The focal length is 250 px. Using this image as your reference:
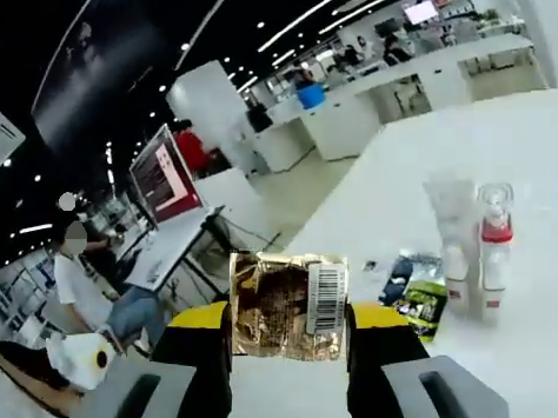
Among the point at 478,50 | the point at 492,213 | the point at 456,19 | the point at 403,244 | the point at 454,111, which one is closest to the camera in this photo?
the point at 492,213

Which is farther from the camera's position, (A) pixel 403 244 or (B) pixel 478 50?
(B) pixel 478 50

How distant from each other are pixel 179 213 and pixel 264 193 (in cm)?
294.9

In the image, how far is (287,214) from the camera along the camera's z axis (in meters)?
2.628

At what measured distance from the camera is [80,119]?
50.4cm

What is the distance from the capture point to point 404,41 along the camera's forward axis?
330.2 cm

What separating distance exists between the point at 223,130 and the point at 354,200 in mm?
4031

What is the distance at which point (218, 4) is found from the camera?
94.31 inches

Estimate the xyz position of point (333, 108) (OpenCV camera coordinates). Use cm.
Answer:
(61.4, -112.9, 260.5)

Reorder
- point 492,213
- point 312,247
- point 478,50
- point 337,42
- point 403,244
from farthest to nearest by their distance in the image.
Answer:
1. point 337,42
2. point 478,50
3. point 312,247
4. point 403,244
5. point 492,213

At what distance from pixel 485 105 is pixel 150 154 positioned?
116.1 cm

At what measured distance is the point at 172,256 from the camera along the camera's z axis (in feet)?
1.732

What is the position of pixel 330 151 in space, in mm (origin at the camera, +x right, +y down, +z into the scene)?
(644, -726, 3035)

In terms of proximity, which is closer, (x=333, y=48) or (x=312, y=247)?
(x=312, y=247)

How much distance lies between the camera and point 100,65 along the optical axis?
1.359 ft

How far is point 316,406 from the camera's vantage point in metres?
0.257

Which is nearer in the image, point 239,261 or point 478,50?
point 239,261

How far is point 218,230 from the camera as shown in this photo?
81.6 centimetres

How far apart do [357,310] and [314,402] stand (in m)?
0.281

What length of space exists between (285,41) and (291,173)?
3166 mm

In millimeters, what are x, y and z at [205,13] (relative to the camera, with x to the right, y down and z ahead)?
(-1056, -2674, 2542)

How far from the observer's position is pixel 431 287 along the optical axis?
304mm

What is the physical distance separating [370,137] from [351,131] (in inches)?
9.04
